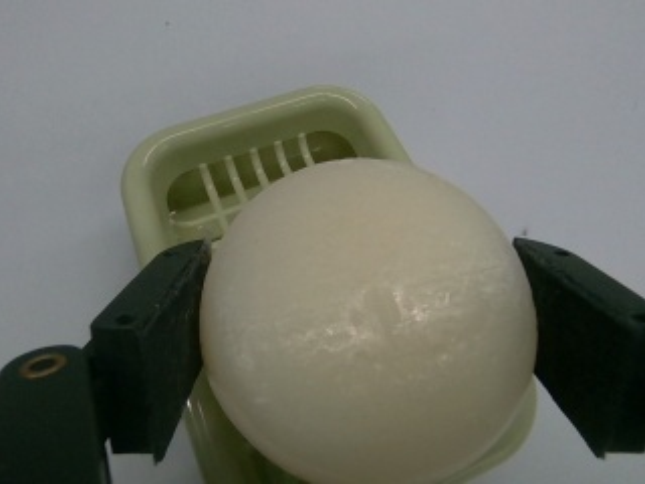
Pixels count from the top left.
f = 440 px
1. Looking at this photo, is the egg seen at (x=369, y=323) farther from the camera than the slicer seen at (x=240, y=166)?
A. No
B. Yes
A. No
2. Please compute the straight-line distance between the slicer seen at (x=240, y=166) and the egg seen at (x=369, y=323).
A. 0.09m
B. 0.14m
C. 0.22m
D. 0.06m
A. 0.09m
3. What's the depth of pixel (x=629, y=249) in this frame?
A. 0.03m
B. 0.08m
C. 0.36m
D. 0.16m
D. 0.16m
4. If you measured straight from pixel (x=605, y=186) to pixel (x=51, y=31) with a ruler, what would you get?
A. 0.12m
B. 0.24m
B. 0.24m
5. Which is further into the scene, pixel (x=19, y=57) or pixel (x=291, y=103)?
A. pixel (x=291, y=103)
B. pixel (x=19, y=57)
B. pixel (x=19, y=57)
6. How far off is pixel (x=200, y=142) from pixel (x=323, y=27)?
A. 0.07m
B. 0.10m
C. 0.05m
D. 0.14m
B. 0.10m
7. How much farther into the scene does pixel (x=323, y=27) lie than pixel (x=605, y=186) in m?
0.03m
